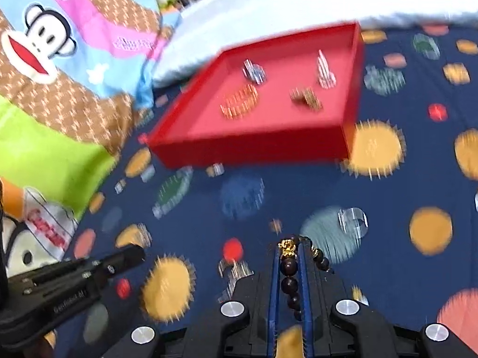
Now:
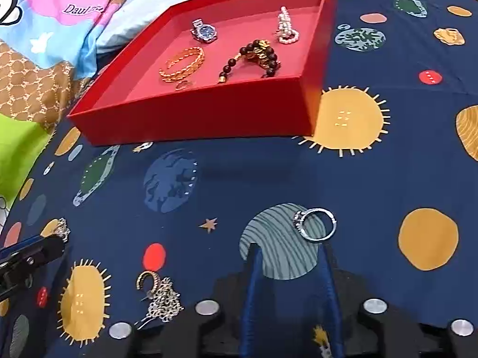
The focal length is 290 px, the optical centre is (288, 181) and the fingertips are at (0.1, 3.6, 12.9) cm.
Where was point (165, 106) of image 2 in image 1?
[238, 140]
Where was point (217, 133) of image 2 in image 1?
[277, 160]
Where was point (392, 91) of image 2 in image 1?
[408, 122]
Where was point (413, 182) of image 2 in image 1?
[421, 190]
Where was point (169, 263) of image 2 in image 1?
[245, 252]
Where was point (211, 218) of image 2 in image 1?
[275, 219]
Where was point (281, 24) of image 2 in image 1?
[321, 71]
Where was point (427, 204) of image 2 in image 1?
[429, 203]
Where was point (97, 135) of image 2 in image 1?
[172, 161]
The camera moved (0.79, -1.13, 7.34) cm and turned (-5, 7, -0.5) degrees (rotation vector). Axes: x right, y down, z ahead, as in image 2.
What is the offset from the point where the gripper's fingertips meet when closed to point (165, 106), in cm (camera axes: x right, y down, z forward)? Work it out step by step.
In image 1: (238, 140)
Lens distortion: too large to triangulate
Estimated depth ≈ 19.0 cm
Right of the camera ≈ -8.8 cm
Down from the camera ≈ -5.4 cm
Offset = (right, down, depth) - fingertips = (-8.8, -5.4, 19.0) - (0.1, 3.6, 12.9) = (-8.9, -9.0, 6.1) cm
Would closing now pinch that exact spot? no
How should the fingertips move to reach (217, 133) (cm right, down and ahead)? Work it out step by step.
In image 1: (277, 160)
Lens distortion: too large to triangulate
Estimated depth ≈ 20.8 cm
Right of the camera ≈ -5.3 cm
Down from the camera ≈ -3.6 cm
Offset = (right, down, depth) - fingertips = (-5.3, -3.6, 20.8) - (0.1, 3.6, 12.9) = (-5.4, -7.2, 7.9) cm
Would closing now pinch that exact spot? no
